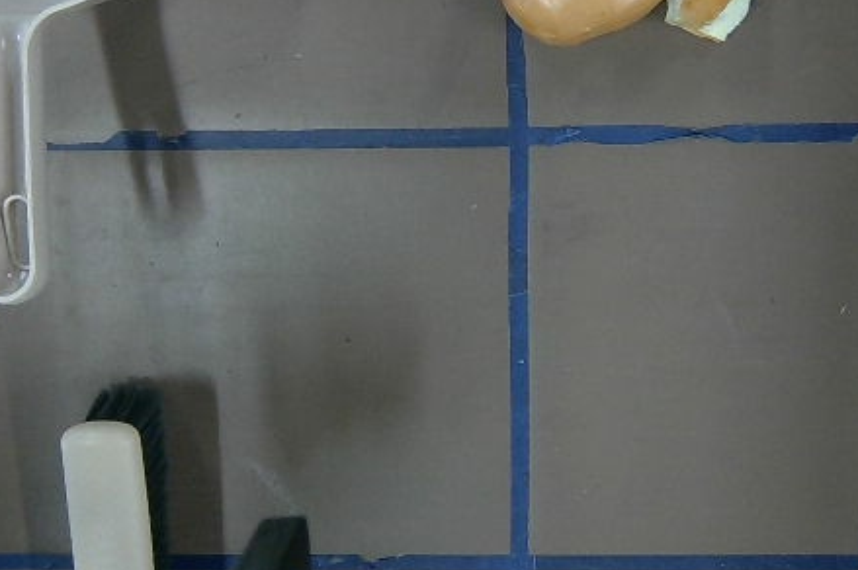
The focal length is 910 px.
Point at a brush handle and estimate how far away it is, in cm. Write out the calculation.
Location: (102, 451)
Endpoints: (73, 546), (149, 538)
Apparent size = sqrt((149 - 73)^2 + (546 - 538)^2) = 76 px
Real size: about 3.7 cm
Depth = focal length * real size / apparent size = 910 * 3.7 / 76 = 44.3 cm
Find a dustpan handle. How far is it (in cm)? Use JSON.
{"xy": [6, 137], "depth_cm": 40.3}
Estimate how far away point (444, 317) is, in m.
0.489
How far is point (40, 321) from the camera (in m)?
0.495
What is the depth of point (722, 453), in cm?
49.7
